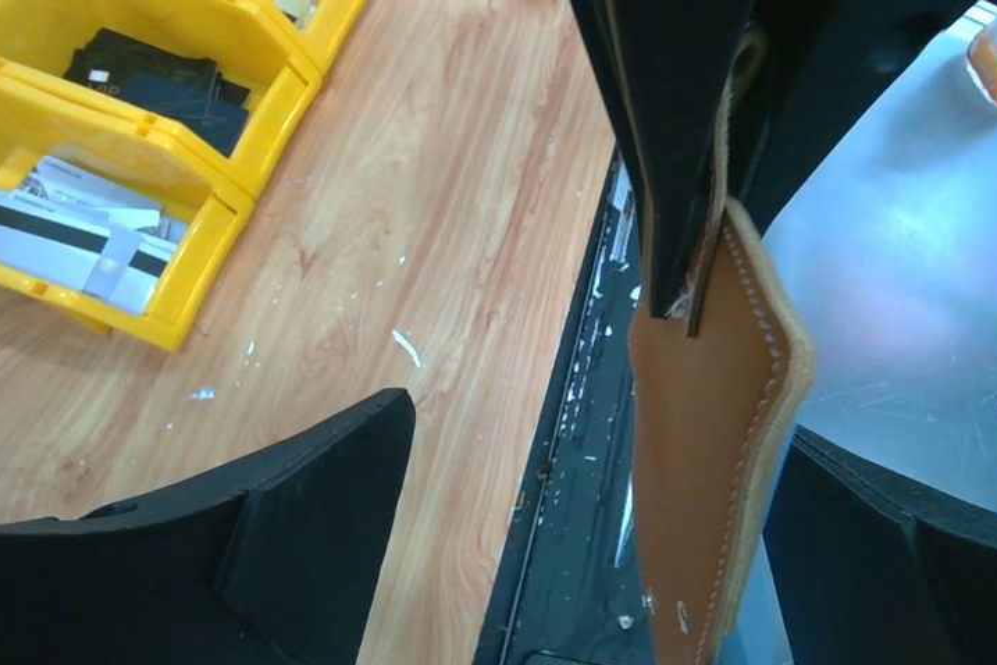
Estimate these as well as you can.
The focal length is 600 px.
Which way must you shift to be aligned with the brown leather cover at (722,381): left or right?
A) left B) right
B)
